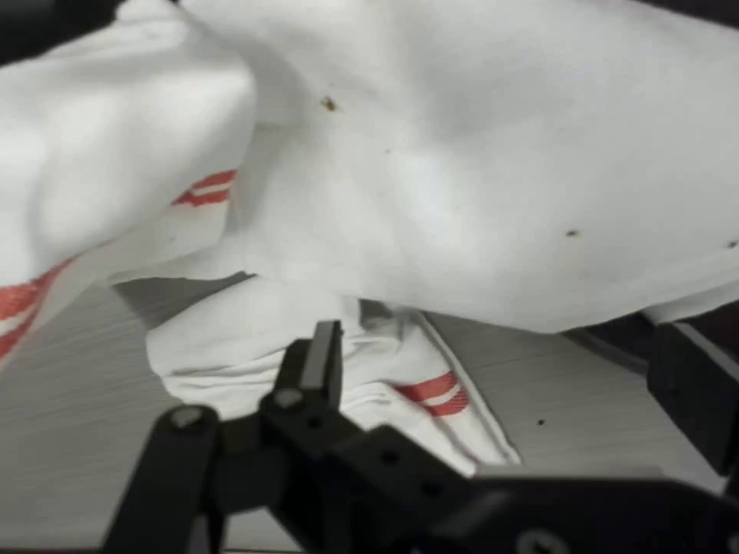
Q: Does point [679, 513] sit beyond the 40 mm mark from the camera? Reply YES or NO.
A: YES.
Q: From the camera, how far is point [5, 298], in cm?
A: 15.9 cm.
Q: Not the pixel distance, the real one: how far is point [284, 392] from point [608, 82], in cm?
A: 11.3 cm.
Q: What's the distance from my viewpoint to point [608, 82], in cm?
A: 14.6 cm.
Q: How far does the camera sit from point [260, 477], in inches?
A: 4.4 in.
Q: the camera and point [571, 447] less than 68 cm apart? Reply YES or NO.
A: YES.
